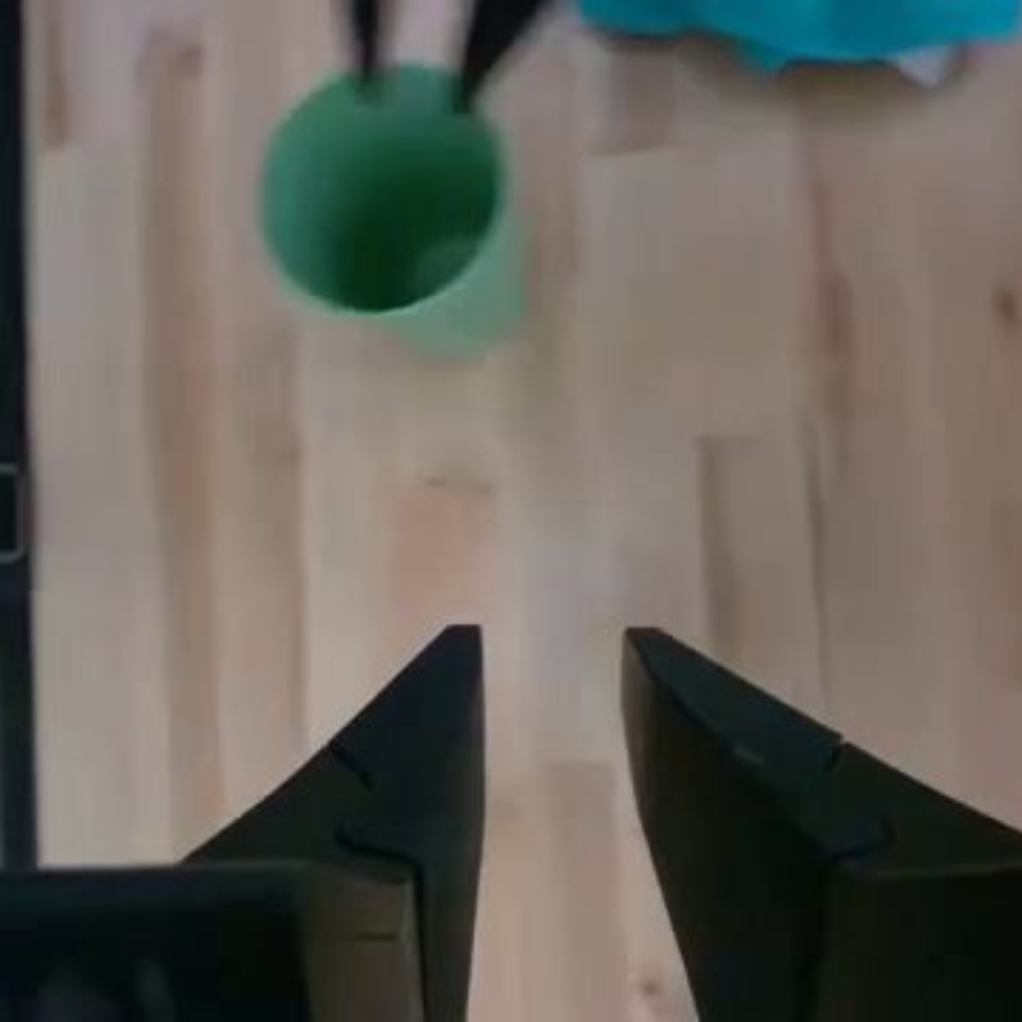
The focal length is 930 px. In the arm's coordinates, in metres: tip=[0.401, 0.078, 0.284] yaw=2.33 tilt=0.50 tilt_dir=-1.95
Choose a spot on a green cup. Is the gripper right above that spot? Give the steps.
Green cup: at (387, 208)
Spot straight below the gripper: (666, 616)
Offset right in the image ~ -0.108 m
Offset up in the image ~ 0.166 m
Image right, in the arm's axes = (cos(yaw), sin(yaw)) = (cos(2.33), sin(2.33)) = (-0.688, 0.725)
Image up, in the arm's axes = (-sin(yaw), cos(yaw)) = (-0.725, -0.688)
Move = offset right * image right + offset up * image up = -0.108 * (-0.688, 0.725) + 0.166 * (-0.725, -0.688) = (-0.046, -0.193) m
New position = tip + move = (0.401, 0.078) + (-0.046, -0.193) = (0.355, -0.115) m
Distance to move = sqrt((-0.046)**2 + (-0.193)**2) = 0.198 m
Lined up (within 0.02 m)? 0.198 >= 0.02, so no
